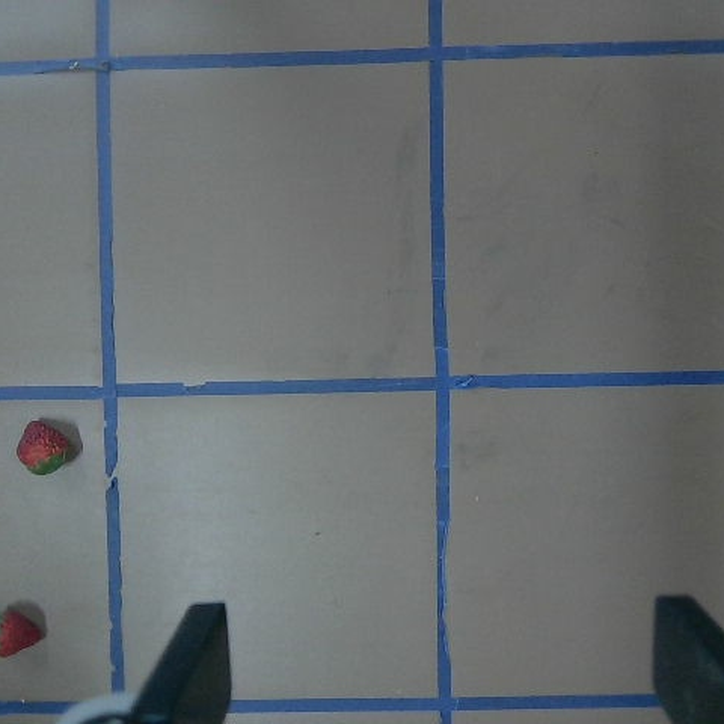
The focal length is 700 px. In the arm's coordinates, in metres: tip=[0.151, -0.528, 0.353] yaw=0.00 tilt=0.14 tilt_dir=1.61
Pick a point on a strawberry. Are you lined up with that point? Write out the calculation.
Strawberry: at (44, 448)
Where the gripper would land: (409, 459)
Offset right in the picture: about -0.254 m
Offset up in the picture: about 0.016 m
Picture right, in the arm's axes = (cos(yaw), sin(yaw)) = (cos(0.00), sin(0.00)) = (1.000, 0.000)
Picture up, in the arm's axes = (-sin(yaw), cos(yaw)) = (0.000, 1.000)
Move = offset right * picture right + offset up * picture up = -0.254 * (1.000, 0.000) + 0.016 * (0.000, 1.000) = (-0.254, 0.016) m
New position = tip + move = (0.151, -0.528) + (-0.254, 0.016) = (-0.103, -0.512) m
Length of the move = sqrt((-0.254)^2 + 0.016^2) = 0.255 m
Lined up (within 0.02 m)? 0.255 >= 0.02, so no
